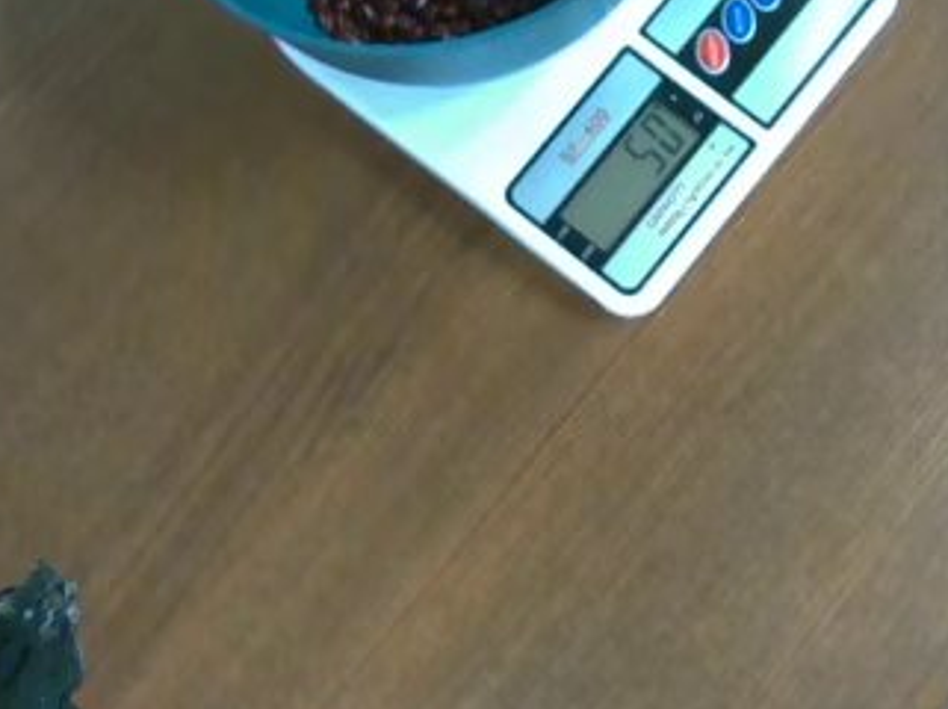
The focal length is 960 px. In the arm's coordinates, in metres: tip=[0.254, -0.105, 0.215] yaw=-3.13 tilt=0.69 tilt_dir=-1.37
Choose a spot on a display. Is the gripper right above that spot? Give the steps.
Display: at (663, 140)
Where the gripper would land: (633, 566)
Offset right in the picture ≈ 0.013 m
Offset up in the picture ≈ 0.139 m
Picture right, in the arm's axes = (cos(yaw), sin(yaw)) = (cos(-3.13), sin(-3.13)) = (-1.000, -0.012)
Picture up, in the arm's axes = (-sin(yaw), cos(yaw)) = (0.012, -1.000)
Move = offset right × picture right + offset up × picture up = 0.013 × (-1.000, -0.012) + 0.139 × (0.012, -1.000) = (-0.011, -0.139) m
Goal = tip + move = (0.254, -0.105) + (-0.011, -0.139) = (0.243, -0.244) m
Distance to move = √((-0.011)² + (-0.139)²) = 0.139 m
Lined up (within 0.02 m)? 0.139 ≥ 0.02, so no
